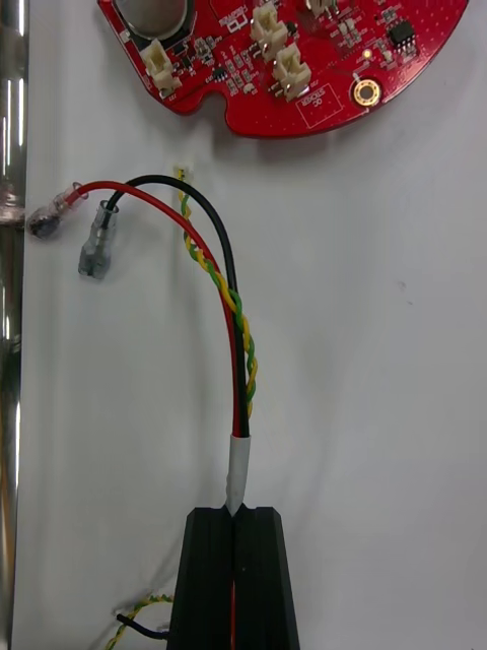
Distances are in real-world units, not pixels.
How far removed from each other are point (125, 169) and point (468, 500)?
0.157 meters

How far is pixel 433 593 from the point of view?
0.147 m

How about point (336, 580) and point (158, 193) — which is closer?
point (158, 193)

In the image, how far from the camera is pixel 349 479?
136 mm

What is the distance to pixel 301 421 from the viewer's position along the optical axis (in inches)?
5.16

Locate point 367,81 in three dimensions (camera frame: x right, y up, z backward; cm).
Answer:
(3.2, 5.8, -9.4)

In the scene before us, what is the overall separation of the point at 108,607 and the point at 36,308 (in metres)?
0.113

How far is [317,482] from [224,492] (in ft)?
0.104

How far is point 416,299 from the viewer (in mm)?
123

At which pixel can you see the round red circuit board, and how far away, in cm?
(295, 52), 8.8 cm

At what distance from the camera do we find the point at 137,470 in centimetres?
13.4

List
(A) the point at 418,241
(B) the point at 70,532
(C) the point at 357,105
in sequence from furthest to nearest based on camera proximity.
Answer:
1. (B) the point at 70,532
2. (A) the point at 418,241
3. (C) the point at 357,105

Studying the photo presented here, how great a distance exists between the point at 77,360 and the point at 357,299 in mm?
89

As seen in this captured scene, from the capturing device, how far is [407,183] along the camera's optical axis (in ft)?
0.378

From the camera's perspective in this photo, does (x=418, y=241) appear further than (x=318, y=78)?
Yes

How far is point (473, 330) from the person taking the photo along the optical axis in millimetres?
125

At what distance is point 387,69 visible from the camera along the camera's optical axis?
0.094 metres

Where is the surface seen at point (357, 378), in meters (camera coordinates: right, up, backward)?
(0.039, -0.017, -0.128)
